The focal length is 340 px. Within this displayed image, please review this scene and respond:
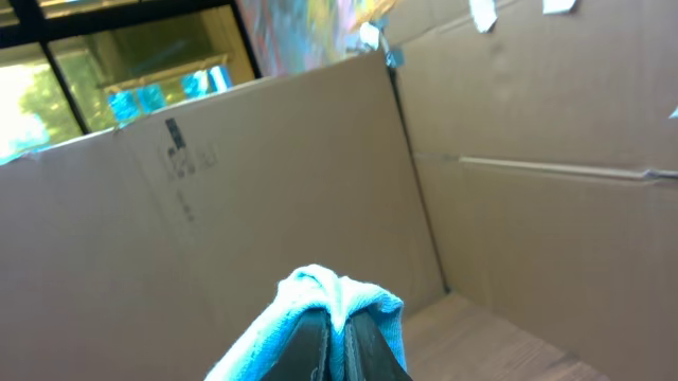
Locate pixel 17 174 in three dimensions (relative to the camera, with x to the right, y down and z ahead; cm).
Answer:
(-60.9, -2.9, 65.1)

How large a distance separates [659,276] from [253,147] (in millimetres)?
792

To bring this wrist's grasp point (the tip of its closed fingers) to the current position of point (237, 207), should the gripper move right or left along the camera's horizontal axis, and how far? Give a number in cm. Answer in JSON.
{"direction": "left", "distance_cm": 23.3}

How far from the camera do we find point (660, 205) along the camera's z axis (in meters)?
0.497

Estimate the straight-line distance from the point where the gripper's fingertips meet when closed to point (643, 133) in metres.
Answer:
0.597

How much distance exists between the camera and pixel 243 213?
2.708ft

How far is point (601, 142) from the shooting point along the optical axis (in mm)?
537

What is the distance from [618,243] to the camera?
22.44 inches

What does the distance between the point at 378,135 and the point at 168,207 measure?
0.555 meters

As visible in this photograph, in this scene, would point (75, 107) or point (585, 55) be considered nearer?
point (585, 55)

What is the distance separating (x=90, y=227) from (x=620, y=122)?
38.10 inches

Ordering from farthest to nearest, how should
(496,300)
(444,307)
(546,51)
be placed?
(444,307) → (496,300) → (546,51)

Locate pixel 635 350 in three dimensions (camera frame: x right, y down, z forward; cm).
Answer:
(53.5, 29.0, 61.0)

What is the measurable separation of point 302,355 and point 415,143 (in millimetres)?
949

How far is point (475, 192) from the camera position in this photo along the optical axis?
82.7 cm

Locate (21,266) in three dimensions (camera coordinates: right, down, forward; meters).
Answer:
(-0.617, 0.152, 0.669)

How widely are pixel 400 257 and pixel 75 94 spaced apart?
224.4 centimetres

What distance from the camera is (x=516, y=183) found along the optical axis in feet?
2.329

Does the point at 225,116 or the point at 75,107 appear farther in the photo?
the point at 75,107

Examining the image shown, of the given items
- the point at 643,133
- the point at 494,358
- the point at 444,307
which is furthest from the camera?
the point at 444,307

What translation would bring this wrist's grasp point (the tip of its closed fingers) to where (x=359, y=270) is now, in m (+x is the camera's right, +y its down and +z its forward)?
(0.068, 0.196, 0.881)

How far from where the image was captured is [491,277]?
0.888m

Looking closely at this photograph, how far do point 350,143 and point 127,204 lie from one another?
0.539m

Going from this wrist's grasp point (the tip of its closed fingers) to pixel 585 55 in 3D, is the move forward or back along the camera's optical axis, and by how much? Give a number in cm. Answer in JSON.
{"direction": "forward", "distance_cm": 41.9}

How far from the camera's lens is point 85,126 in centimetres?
213.6

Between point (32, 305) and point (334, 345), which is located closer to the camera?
point (334, 345)

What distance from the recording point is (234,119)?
31.17 inches
